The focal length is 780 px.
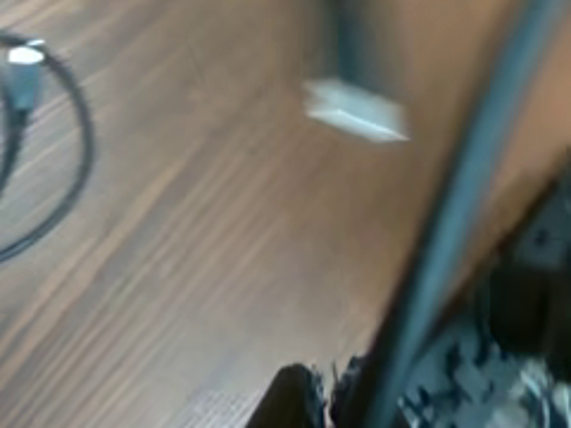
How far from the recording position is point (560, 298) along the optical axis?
43.3 cm

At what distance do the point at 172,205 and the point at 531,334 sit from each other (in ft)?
0.752

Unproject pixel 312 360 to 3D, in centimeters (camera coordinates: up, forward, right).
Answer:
(-9.4, 51.6, 1.9)

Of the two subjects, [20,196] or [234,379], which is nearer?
[20,196]

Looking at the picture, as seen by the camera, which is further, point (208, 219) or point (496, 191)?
point (496, 191)

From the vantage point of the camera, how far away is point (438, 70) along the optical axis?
564 millimetres

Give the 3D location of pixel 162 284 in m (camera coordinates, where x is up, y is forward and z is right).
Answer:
(-0.041, 0.479, -0.073)

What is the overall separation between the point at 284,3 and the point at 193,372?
24.6 cm

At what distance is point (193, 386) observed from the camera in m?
0.484

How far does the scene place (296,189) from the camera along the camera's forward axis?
20.32 inches

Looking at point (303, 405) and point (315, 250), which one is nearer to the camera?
point (303, 405)

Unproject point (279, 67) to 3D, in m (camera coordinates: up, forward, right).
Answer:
(0.098, 0.515, -0.004)

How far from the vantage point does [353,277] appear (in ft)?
1.735

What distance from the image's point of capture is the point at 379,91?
544mm

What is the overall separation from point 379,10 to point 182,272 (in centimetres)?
23.2

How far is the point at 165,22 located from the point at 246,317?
193 millimetres

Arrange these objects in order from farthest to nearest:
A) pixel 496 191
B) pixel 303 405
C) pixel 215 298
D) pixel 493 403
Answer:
pixel 496 191, pixel 493 403, pixel 215 298, pixel 303 405

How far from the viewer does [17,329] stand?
0.447 m

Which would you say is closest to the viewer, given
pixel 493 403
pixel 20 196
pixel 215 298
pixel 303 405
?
pixel 303 405

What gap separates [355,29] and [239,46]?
8.9 cm

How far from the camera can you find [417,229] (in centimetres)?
55.0

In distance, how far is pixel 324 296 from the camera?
0.520 metres

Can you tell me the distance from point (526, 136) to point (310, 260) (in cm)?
20.9
